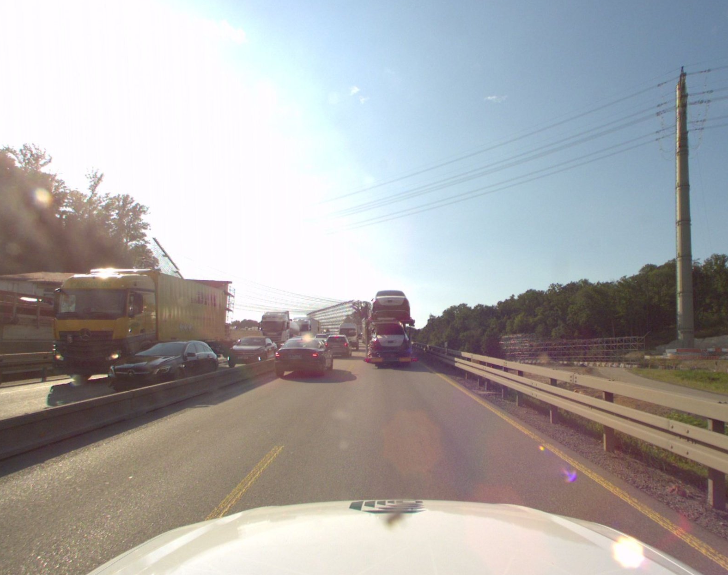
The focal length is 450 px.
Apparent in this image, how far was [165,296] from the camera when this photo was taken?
17.8 meters

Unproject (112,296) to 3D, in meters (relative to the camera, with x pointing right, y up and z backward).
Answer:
(-9.30, -0.37, -17.09)

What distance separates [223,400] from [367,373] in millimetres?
8130

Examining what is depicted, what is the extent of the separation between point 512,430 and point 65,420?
684cm

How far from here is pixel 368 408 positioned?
9203 millimetres

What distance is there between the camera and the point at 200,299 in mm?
21343

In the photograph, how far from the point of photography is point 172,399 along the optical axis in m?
10.1

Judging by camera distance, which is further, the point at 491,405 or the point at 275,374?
the point at 275,374

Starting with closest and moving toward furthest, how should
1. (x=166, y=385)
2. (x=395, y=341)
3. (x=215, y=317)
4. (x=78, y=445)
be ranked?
(x=78, y=445)
(x=166, y=385)
(x=395, y=341)
(x=215, y=317)

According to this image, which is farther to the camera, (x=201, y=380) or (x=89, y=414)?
(x=201, y=380)

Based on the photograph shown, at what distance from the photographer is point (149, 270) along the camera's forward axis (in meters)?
17.1

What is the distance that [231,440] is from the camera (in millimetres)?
6503

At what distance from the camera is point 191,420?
8144 millimetres

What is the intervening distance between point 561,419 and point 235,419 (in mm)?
6380

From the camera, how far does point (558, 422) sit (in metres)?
7.91

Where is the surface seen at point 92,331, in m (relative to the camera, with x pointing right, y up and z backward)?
(-8.78, -1.45, -14.85)

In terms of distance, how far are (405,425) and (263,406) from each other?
3.72 metres

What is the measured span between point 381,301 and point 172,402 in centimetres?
1211

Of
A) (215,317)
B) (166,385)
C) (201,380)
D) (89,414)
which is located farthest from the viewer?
(215,317)

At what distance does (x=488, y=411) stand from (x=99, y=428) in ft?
22.9

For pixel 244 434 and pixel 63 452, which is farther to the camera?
pixel 244 434

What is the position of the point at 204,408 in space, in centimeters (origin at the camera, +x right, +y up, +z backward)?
(-334, -255, -941)

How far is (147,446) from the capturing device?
6.20 metres
